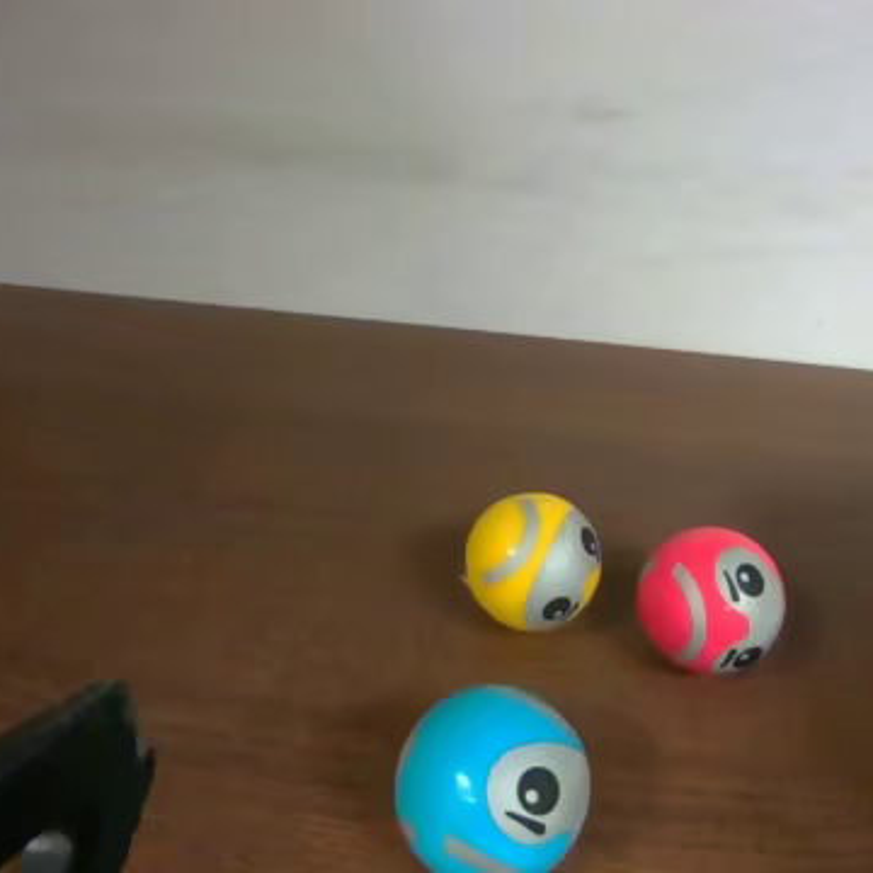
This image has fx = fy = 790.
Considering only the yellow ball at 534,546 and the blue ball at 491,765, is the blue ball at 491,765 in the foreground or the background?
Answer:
the foreground
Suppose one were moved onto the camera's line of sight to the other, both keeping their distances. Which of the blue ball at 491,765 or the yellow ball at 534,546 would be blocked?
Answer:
the yellow ball
